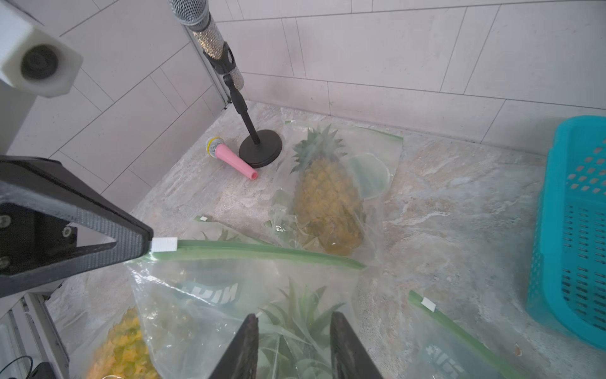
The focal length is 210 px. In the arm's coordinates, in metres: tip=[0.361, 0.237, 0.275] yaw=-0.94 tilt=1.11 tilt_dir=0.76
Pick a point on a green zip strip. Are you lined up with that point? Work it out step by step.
Green zip strip: at (476, 348)
Going straight down, the gripper lands at: (341, 353)
Offset right in the picture ≈ 0.168 m
Offset up in the picture ≈ 0.005 m
Picture right, in the arm's axes = (cos(yaw), sin(yaw)) = (cos(-0.94), sin(-0.94)) = (0.590, -0.808)
Picture up, in the arm's axes = (-sin(yaw), cos(yaw)) = (0.808, 0.590)
Move = offset right × picture right + offset up × picture up = 0.168 × (0.590, -0.808) + 0.005 × (0.808, 0.590) = (0.103, -0.133) m
New position = tip + move = (0.361, 0.237) + (0.103, -0.133) = (0.464, 0.104) m
Distance to move = √(0.103² + (-0.133)²) = 0.168 m
Lined up (within 0.02 m)? 0.168 ≥ 0.02, so no
